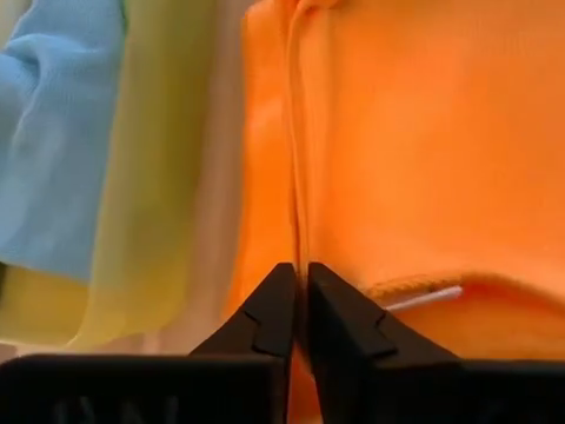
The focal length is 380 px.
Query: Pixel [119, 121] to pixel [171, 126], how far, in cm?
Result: roughly 3.7 cm
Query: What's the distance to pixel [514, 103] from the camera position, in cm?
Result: roughly 16.1 cm
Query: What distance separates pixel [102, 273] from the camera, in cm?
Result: roughly 15.6 cm
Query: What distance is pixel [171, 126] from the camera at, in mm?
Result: roughly 202 mm
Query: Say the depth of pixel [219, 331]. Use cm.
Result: roughly 6.5 cm
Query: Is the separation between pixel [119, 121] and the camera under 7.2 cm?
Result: no
